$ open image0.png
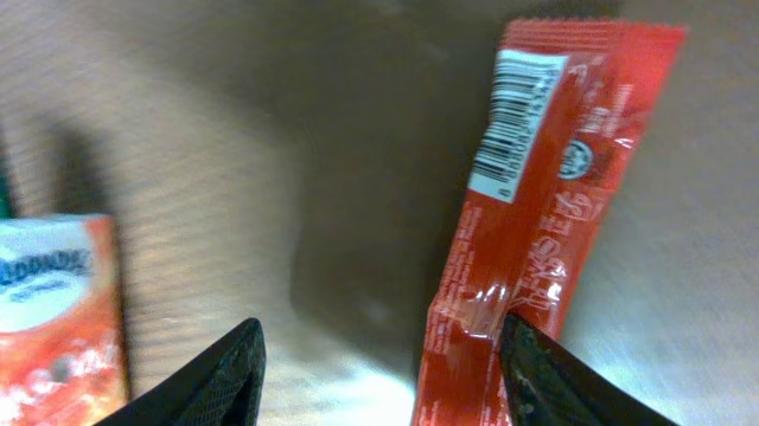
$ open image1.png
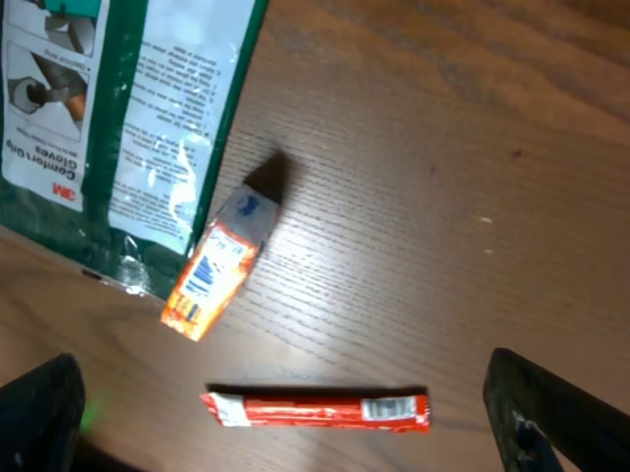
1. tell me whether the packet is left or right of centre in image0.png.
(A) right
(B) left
A
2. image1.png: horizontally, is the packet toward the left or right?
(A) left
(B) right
A
